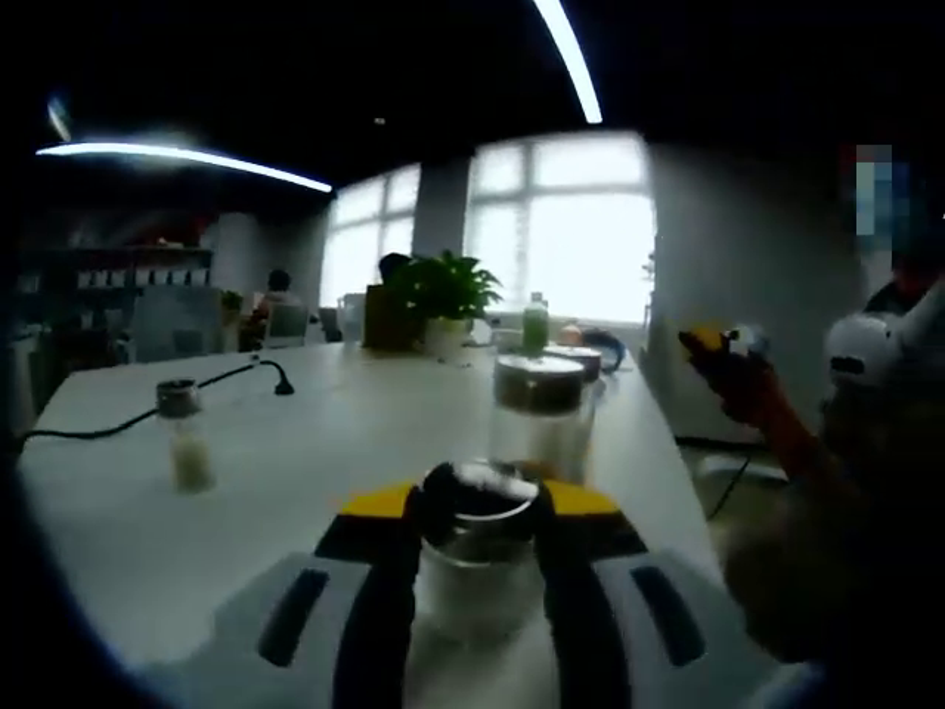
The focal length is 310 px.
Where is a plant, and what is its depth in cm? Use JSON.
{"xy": [445, 287], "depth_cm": 100.0}
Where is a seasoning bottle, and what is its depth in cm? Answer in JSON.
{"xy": [536, 390], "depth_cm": 16.3}
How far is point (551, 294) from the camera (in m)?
2.558
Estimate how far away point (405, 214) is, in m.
3.231
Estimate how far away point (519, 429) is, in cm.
16.5
